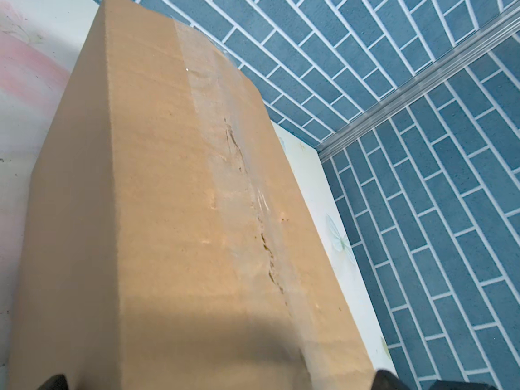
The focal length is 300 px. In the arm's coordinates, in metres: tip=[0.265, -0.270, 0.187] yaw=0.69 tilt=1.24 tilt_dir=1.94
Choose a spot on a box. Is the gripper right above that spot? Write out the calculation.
Box: pixel (180, 301)
Going straight down, the gripper lands at: (215, 386)
Gap right in the picture ≈ -0.018 m
Gap up in the picture ≈ 0.019 m
Picture right, in the arm's axes = (cos(yaw), sin(yaw)) = (cos(0.69), sin(0.69)) = (0.771, 0.637)
Picture up, in the arm's axes = (-sin(yaw), cos(yaw)) = (-0.637, 0.771)
Move = gap right × picture right + gap up × picture up = -0.018 × (0.771, 0.637) + 0.019 × (-0.637, 0.771) = (-0.026, 0.003) m
Target = tip + move = (0.265, -0.270) + (-0.026, 0.003) = (0.239, -0.267) m
Length of the move = √((-0.026)² + 0.003²) = 0.026 m
Lined up (within 0.02 m)? 0.026 ≥ 0.02, so no
